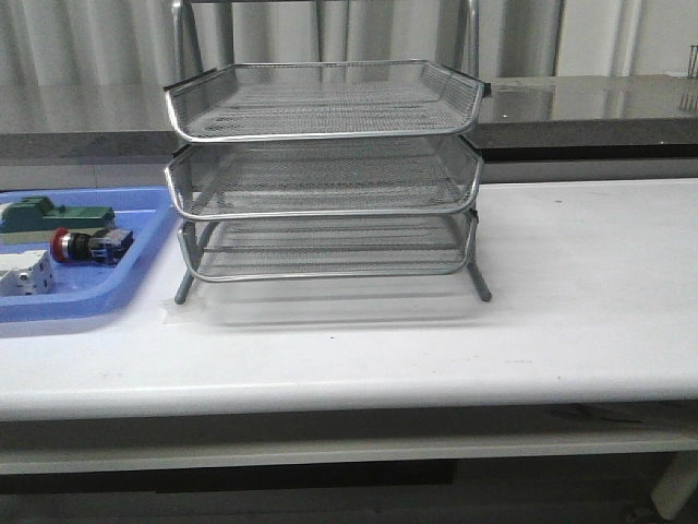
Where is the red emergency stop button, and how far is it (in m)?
(103, 246), 0.570 m
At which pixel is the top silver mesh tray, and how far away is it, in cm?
(314, 88), 71.5 cm
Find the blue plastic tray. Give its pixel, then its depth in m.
(83, 290), 0.536 m
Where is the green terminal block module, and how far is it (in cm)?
(34, 221), 62.5 cm
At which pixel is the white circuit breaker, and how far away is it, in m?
(29, 273), 0.494 m
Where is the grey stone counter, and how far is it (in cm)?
(541, 112), 140.6 cm
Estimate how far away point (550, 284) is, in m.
0.528
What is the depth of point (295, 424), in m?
0.595
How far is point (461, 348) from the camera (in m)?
0.428
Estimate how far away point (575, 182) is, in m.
0.834
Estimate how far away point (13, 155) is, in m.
0.798
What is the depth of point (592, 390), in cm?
39.0
